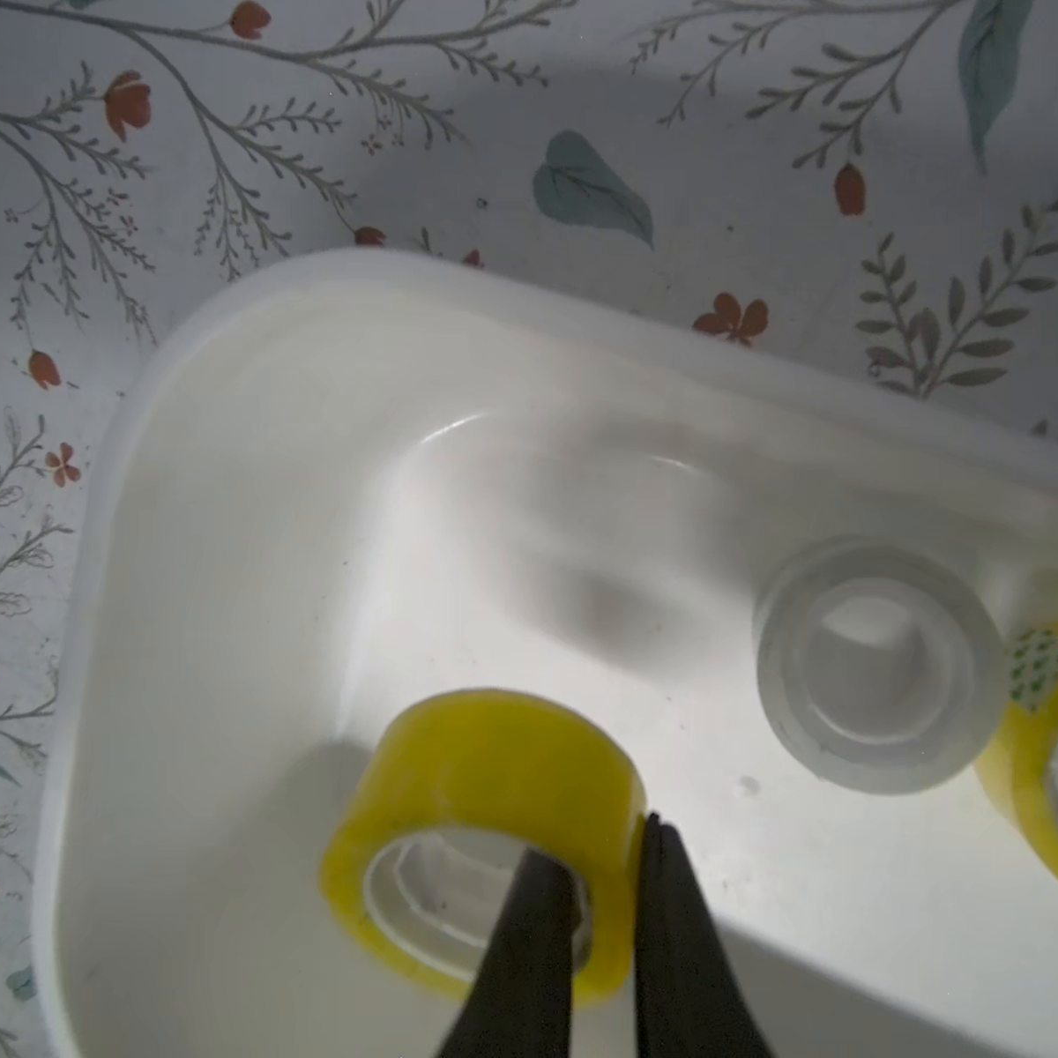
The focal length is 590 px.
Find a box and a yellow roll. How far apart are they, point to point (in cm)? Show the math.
Box: pixel (231, 385), depth ≈ 9.3 cm
Yellow roll: pixel (488, 778), depth ≈ 8.4 cm
Offset across the image ≈ 6.8 cm
Depth offset = 9.3 - 8.4 = 0.9 cm
Straight-line distance = √(offset across the image² + depth offset²) = √(6.8² + 0.9²) = 6.9 cm
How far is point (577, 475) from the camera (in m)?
0.14
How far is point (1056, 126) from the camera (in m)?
0.12
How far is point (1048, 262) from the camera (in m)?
0.12
